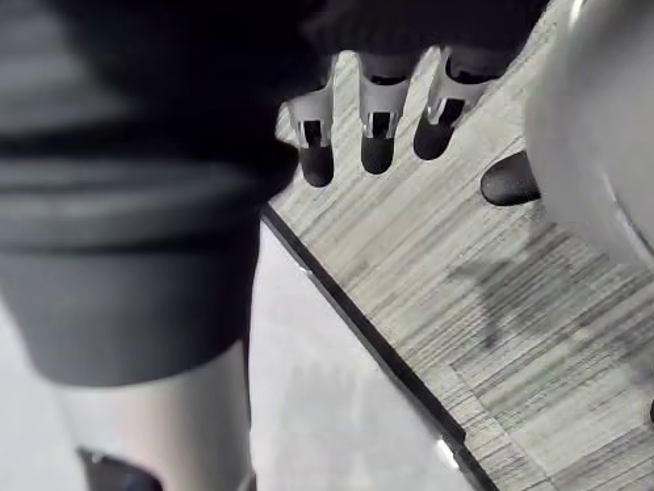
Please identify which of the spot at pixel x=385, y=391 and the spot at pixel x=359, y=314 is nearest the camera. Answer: The spot at pixel x=385, y=391.
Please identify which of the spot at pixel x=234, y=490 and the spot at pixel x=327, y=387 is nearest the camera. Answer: The spot at pixel x=234, y=490.
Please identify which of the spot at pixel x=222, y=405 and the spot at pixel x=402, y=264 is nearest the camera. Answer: The spot at pixel x=222, y=405.
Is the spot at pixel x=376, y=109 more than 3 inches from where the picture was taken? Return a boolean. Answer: True
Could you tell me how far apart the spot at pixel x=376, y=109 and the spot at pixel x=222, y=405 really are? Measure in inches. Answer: 4.8 inches.
